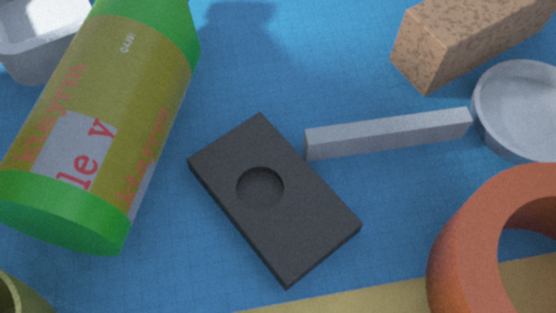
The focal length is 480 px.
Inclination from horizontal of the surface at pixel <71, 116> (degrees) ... 5°
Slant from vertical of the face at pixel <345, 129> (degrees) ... 90°
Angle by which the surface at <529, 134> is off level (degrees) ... 0°
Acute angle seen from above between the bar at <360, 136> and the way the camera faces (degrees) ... 78°
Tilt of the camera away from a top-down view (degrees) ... 28°
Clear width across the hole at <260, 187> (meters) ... 0.027 m
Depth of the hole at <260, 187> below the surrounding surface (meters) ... 0.007 m
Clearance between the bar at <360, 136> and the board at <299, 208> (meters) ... 0.005 m
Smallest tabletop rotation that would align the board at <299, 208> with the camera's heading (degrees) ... 41°
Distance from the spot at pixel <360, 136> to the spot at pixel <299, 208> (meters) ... 0.056 m
